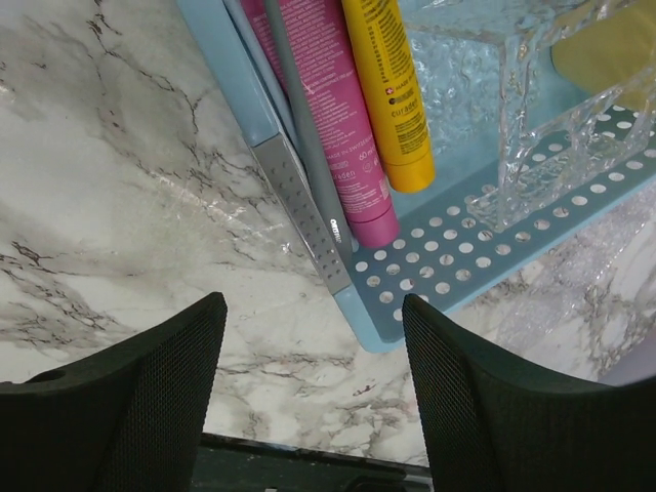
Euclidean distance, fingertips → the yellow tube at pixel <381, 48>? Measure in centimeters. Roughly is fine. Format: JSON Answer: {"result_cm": 12}
